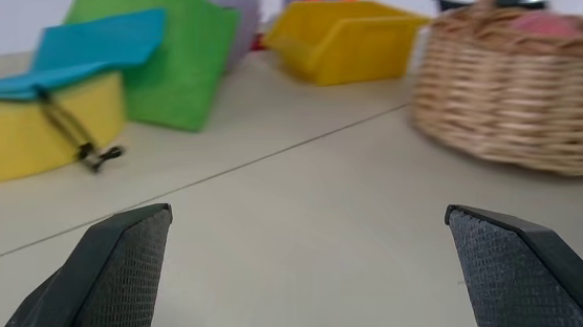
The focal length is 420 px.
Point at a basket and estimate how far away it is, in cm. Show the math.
Pixel: (506, 95)
Opposite edges: (503, 161), (534, 35)
Span in the image = sqrt((534 - 503)^2 + (161 - 35)^2) = 130 px
Physical span: about 9.2 cm
Depth = focal length * physical span / span in the image = 420 * 9.2 / 130 = 29.7 cm
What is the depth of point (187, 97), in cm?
37.5
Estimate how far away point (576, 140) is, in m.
0.292
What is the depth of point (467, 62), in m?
0.311
